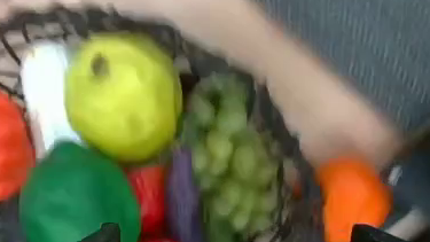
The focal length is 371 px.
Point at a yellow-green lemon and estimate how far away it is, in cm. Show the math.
Position in the image: (122, 95)
Edges: (123, 32), (123, 163)
Apparent span = 163 - 32 = 131 px
Physical span ~ 7.5 cm
Depth = focal length * physical span / apparent span = 371 * 7.5 / 131 = 21.2 cm
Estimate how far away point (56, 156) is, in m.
0.20
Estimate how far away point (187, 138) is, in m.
0.23
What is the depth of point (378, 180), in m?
0.30
